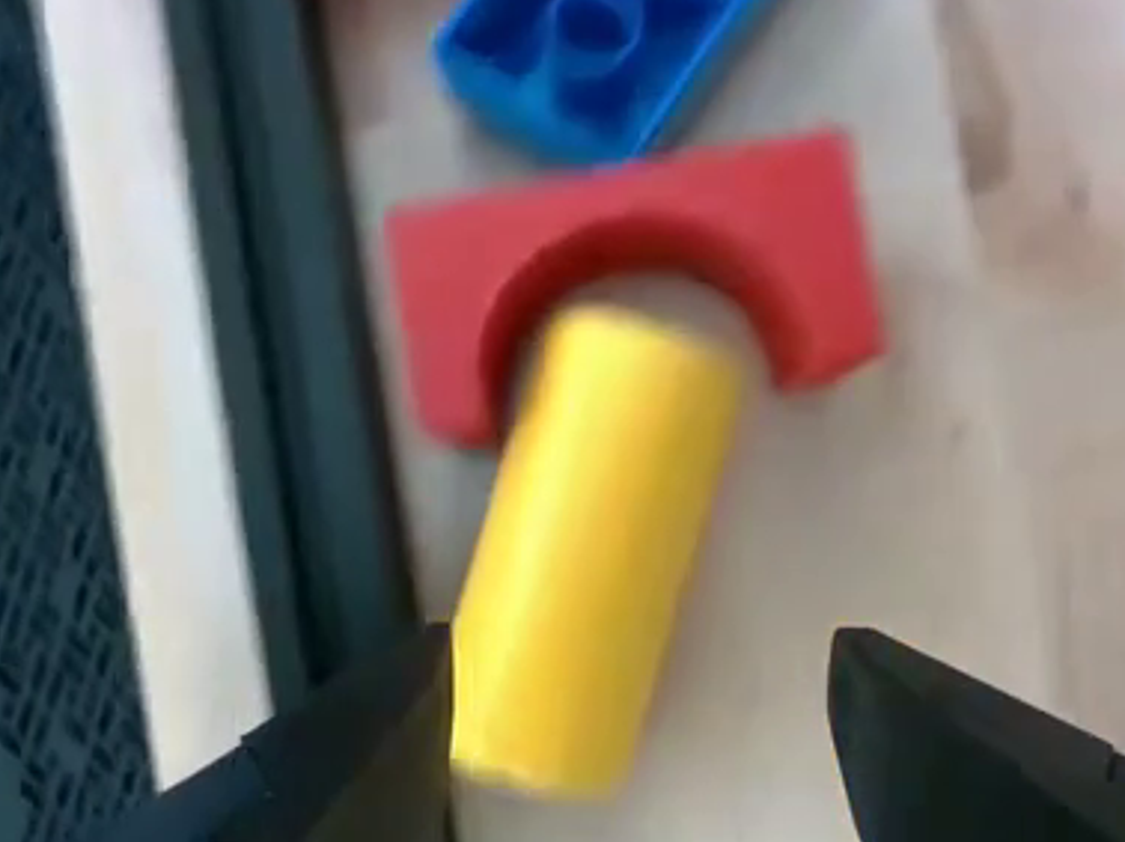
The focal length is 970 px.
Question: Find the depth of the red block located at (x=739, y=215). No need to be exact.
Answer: 123 millimetres

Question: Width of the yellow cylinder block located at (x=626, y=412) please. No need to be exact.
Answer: 28 millimetres

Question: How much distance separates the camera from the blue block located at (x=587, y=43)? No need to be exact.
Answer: 133 millimetres

